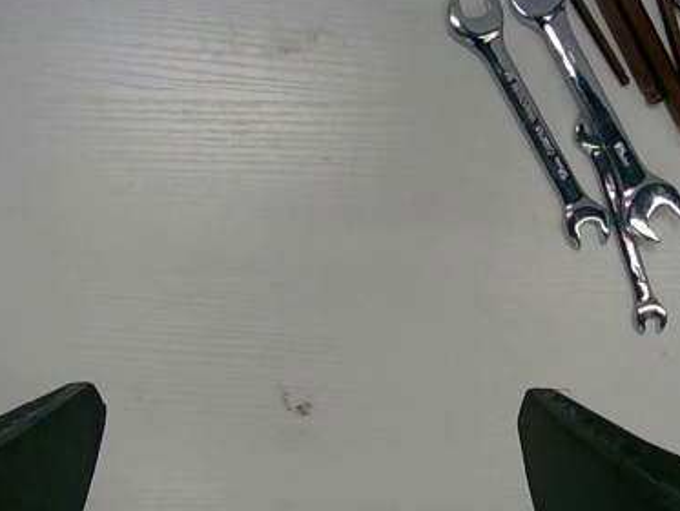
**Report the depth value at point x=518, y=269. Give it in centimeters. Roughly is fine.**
It's about 37 centimeters away.

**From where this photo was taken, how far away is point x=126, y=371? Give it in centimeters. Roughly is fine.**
Maybe 36 centimeters.

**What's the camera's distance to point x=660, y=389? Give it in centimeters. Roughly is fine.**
Its depth is about 37 centimeters.

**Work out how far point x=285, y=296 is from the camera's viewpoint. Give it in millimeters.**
The camera is 365 millimeters from point x=285, y=296.

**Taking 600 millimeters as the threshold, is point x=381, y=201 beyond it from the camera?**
Nope.

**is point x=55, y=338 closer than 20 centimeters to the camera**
Nope.

